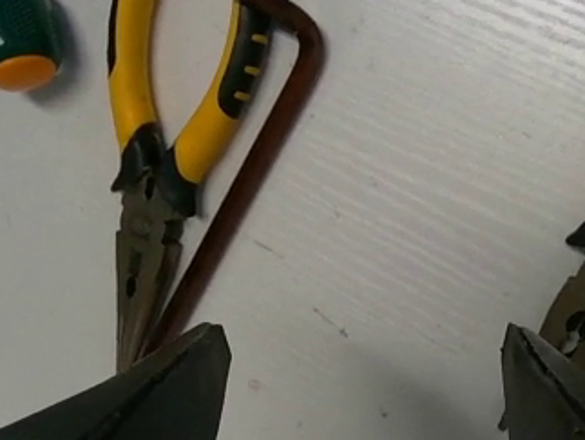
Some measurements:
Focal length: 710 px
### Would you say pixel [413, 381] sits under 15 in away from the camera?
Yes.

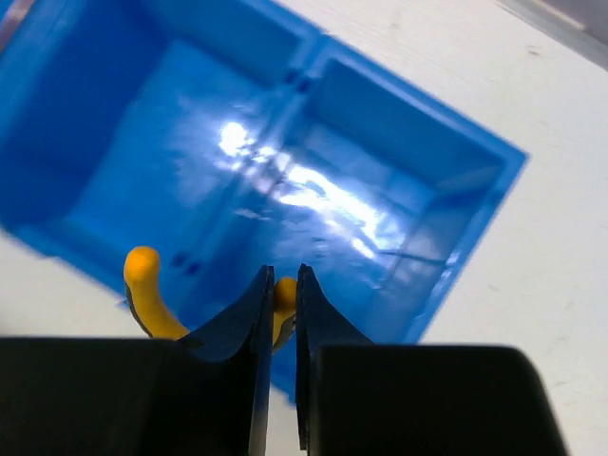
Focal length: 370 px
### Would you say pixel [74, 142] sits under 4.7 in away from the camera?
No.

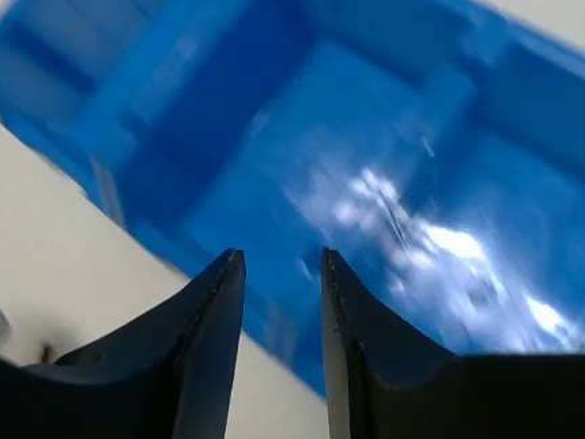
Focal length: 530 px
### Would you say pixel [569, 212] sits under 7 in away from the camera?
No.

